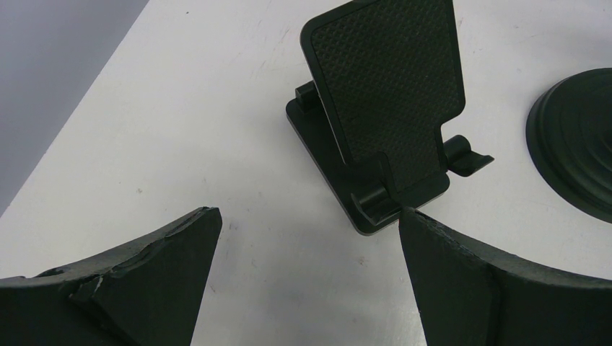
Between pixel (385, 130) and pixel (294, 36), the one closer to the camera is pixel (385, 130).
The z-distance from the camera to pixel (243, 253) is 8.4 inches.
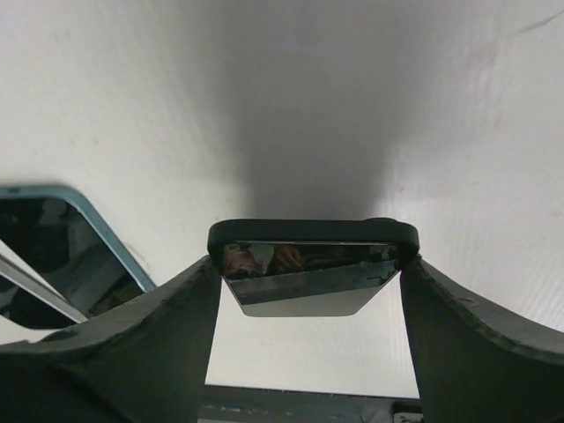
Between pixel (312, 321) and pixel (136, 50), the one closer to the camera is pixel (136, 50).
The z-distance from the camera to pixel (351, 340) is 11.4 inches.
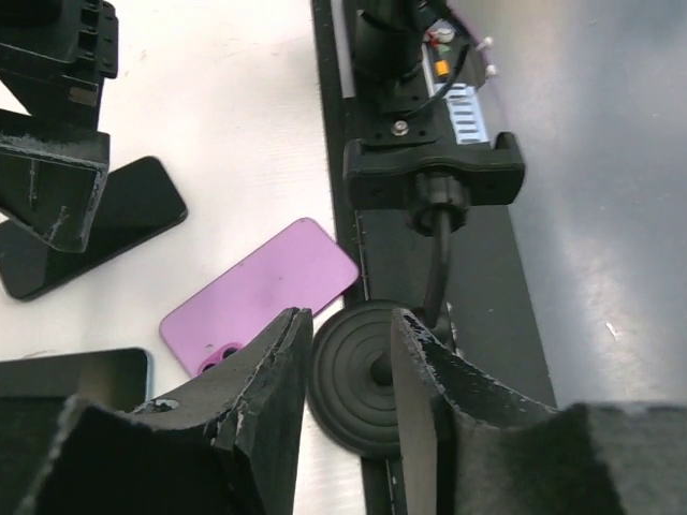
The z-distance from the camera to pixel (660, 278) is 14.8 inches.
